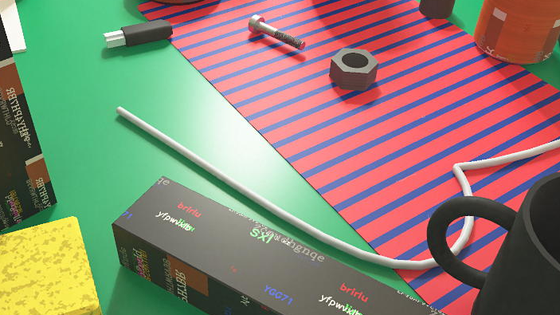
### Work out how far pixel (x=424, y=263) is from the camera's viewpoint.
35.0cm.

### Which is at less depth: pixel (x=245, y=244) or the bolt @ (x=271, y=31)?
Pixel (x=245, y=244).

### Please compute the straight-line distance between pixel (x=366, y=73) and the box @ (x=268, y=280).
21.7cm.

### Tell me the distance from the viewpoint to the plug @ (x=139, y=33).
49.8cm.

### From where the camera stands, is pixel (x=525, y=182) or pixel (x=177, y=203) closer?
Pixel (x=177, y=203).

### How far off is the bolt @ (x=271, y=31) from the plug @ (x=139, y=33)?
10.8cm.

